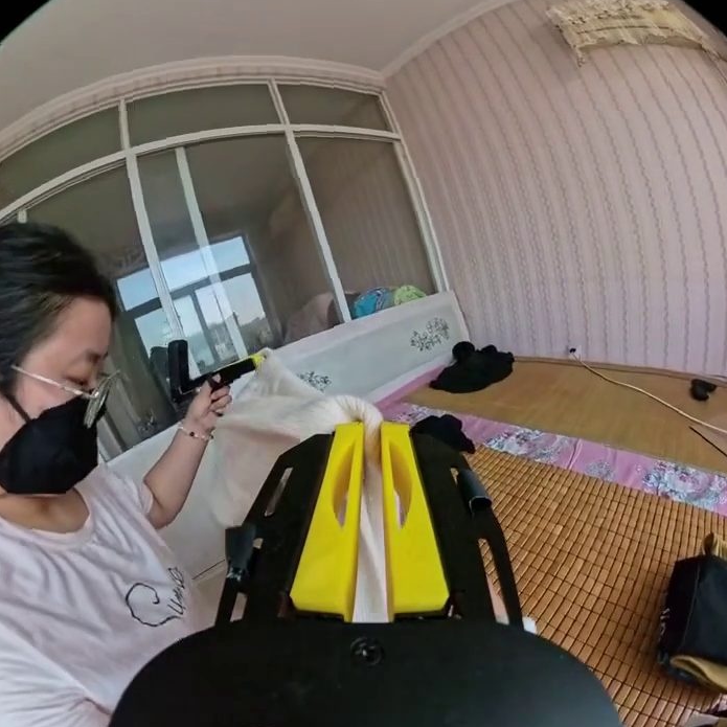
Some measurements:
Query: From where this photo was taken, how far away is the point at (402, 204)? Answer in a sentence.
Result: Along the camera's viewing axis, the point at (402, 204) is 2.13 metres out.
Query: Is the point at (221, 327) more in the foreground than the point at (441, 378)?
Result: Yes
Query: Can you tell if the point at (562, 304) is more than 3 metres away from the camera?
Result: No
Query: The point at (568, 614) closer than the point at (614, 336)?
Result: Yes
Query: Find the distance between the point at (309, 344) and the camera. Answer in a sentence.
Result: From the lens, the point at (309, 344) is about 1.58 metres away.
